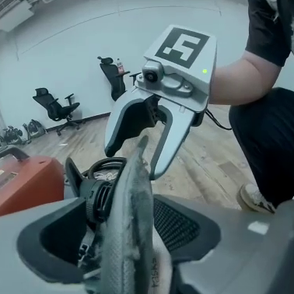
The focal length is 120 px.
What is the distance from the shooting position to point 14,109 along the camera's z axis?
172.6cm

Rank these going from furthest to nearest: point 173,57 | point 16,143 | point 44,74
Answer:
point 16,143, point 44,74, point 173,57

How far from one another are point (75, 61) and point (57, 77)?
53.8cm

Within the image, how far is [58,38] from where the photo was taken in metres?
1.398

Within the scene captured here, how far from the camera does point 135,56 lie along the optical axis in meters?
1.965

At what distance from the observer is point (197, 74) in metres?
0.114

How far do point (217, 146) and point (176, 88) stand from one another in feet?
3.001

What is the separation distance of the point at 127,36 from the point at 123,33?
0.114 meters

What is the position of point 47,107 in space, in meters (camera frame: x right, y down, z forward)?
(-1.846, -0.757, 1.644)

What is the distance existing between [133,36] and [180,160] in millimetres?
2468

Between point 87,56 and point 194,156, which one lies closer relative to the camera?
point 194,156

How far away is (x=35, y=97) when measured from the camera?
1.512 meters

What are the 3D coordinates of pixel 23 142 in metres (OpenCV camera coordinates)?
(-2.945, -0.065, 1.843)

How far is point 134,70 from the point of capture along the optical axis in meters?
2.090

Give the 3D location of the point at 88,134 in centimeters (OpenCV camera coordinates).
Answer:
(-85.4, -18.8, 157.0)

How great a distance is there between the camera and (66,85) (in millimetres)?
1898

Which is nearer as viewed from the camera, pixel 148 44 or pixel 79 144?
pixel 79 144

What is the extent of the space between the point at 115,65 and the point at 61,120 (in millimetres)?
1740

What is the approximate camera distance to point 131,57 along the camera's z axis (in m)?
1.964

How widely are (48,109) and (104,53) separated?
1595mm

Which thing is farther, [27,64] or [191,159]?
[27,64]

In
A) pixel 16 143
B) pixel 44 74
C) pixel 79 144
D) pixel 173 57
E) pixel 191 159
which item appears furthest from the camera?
pixel 16 143

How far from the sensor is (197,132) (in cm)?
113.4
